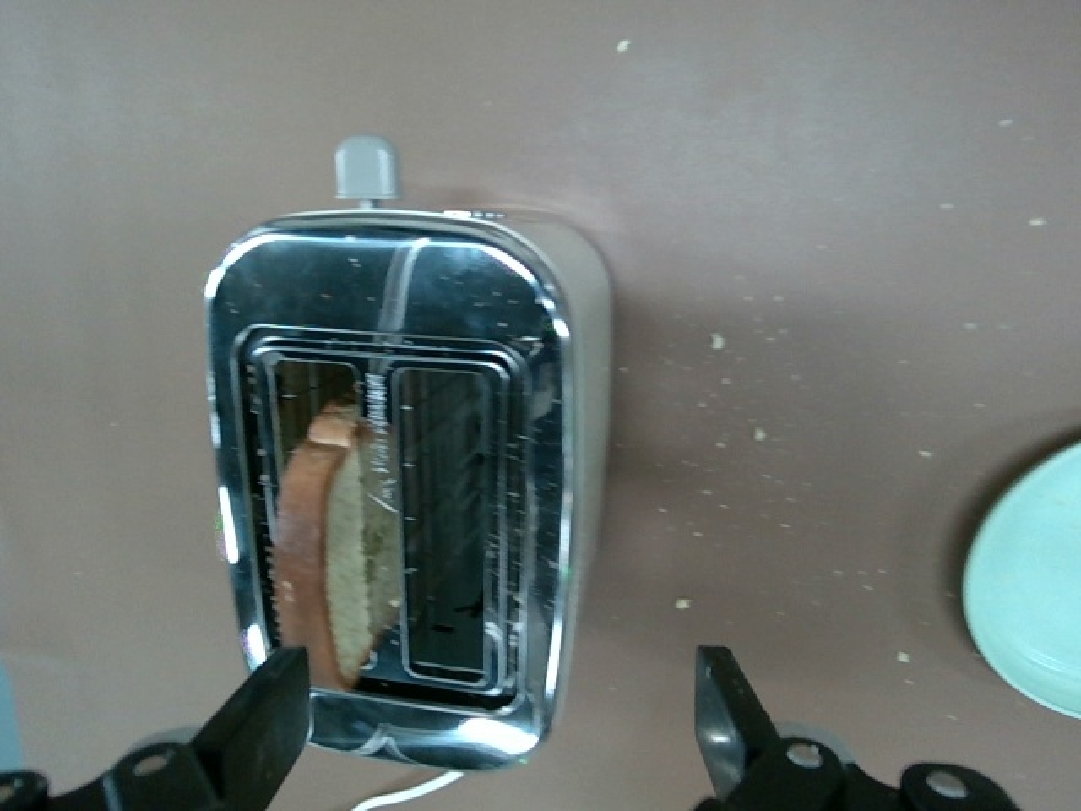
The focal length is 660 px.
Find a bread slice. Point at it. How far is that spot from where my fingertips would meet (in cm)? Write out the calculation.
Where the fingertips would meet: at (505, 660), depth ~ 16.4 cm
Bread slice: at (335, 539), depth ~ 23.5 cm
Forward = object depth - fingertip depth = 23.5 - 16.4 = 7.1 cm
Right of the fingertips ~ -6.5 cm
Down from the fingertips ~ -1.7 cm
Total distance = sqrt(forward**2 + right**2 + down**2) = sqrt(7.1**2 + (-6.5)**2 + (-1.7)**2) = 9.8 cm
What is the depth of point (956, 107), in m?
0.349
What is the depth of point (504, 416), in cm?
24.6
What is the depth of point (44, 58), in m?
0.422
